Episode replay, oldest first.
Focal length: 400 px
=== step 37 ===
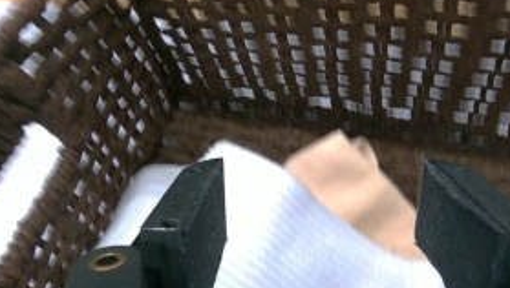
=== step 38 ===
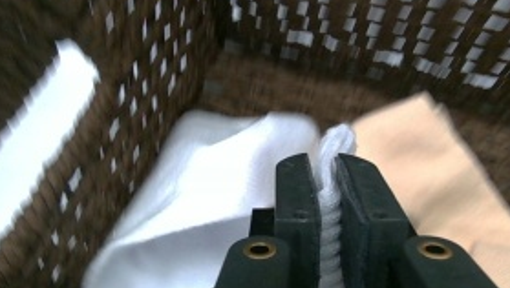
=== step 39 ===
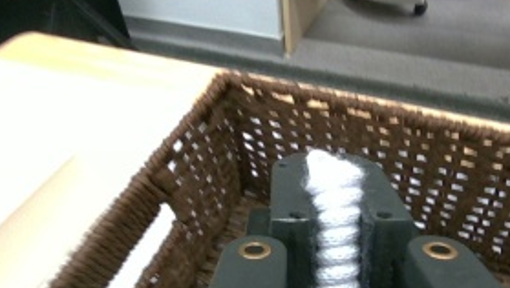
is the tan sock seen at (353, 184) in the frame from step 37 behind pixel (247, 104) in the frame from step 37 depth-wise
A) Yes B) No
B
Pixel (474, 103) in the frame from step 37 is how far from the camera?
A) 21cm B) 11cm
A
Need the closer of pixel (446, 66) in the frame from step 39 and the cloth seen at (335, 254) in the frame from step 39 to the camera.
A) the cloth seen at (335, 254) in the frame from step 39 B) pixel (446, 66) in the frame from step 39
A
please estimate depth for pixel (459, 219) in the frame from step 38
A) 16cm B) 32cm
A
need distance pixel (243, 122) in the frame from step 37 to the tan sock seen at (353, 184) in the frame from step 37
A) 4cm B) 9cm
B
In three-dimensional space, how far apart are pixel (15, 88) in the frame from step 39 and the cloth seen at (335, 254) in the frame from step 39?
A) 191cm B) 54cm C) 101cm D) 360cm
B
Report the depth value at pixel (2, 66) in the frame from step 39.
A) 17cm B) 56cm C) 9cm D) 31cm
B
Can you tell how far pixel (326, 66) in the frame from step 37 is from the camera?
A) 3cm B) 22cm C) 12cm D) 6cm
B
